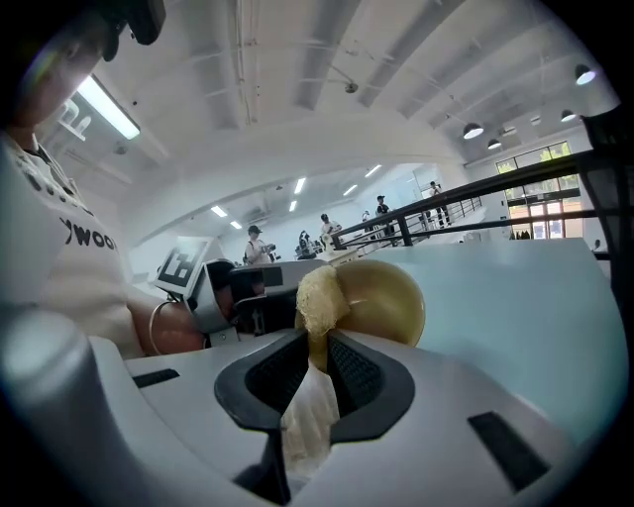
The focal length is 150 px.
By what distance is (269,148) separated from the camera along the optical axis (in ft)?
8.091

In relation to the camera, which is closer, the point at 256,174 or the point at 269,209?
the point at 256,174

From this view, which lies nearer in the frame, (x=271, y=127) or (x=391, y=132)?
(x=271, y=127)

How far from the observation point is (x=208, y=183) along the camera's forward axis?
2.291 meters

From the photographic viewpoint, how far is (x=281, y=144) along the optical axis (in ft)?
8.242

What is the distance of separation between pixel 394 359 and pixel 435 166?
722.9cm

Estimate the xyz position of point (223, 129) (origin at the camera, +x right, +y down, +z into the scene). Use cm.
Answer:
(-177.0, -243.1, 206.0)

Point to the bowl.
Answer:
(385, 298)

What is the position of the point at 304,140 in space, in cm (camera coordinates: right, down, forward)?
(-23.1, -240.1, 262.4)

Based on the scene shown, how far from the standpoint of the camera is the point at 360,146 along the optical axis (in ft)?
9.979

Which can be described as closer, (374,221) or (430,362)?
(430,362)

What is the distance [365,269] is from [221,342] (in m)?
0.159

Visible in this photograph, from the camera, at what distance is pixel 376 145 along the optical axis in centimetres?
317.2

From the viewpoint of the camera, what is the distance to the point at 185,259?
133 millimetres

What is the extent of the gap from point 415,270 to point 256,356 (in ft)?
2.244

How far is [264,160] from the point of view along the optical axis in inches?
98.83

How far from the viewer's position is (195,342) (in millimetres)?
114

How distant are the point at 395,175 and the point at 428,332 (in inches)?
296.53
